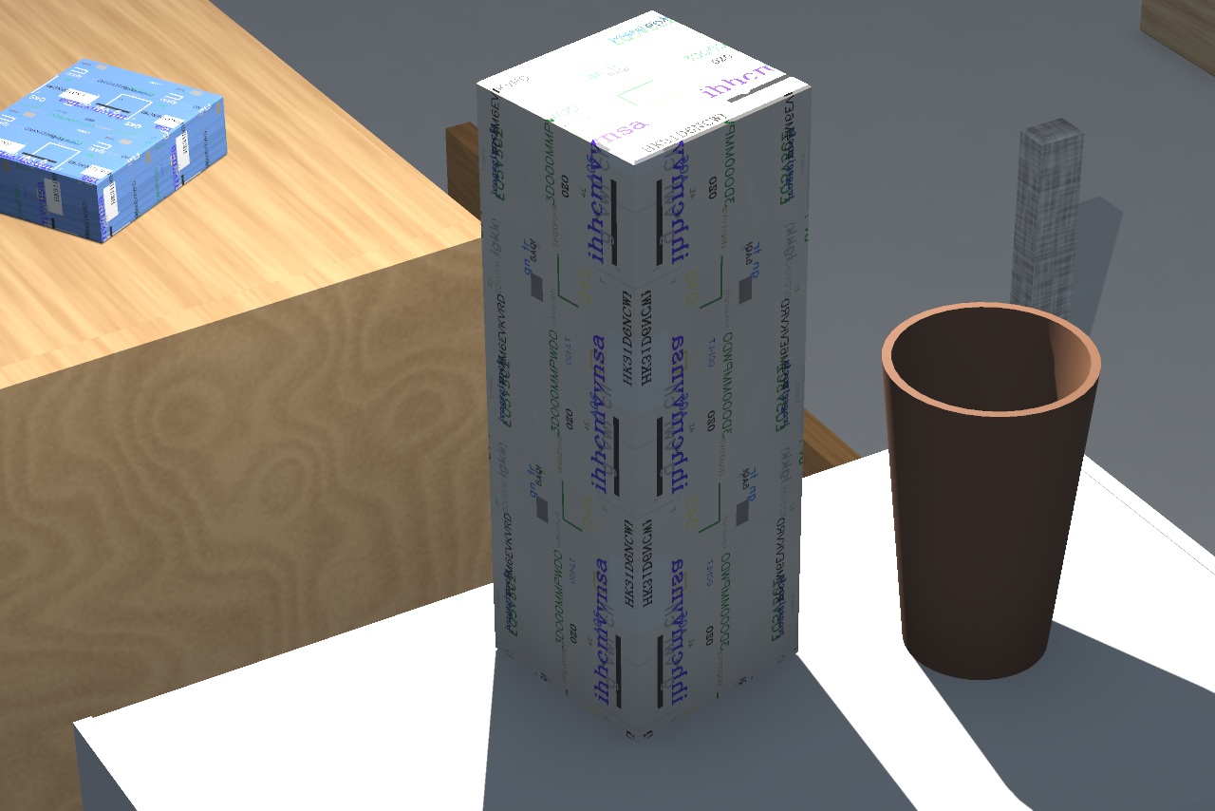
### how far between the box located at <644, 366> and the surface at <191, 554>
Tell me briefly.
Around 0.47 m, point to point.

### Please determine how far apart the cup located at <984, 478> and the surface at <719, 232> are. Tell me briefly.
Somewhere around 0.12 m.

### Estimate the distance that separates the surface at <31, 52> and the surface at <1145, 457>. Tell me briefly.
2.19 m or so.

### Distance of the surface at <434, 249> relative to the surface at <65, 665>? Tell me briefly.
Somewhere around 0.23 m.

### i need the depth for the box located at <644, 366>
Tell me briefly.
Somewhere near 1.01 m.

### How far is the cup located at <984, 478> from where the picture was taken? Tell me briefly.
That's 1.06 m.

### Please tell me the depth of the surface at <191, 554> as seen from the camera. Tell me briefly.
Maybe 1.45 m.

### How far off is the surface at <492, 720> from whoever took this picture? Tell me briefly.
1.10 m from the camera.

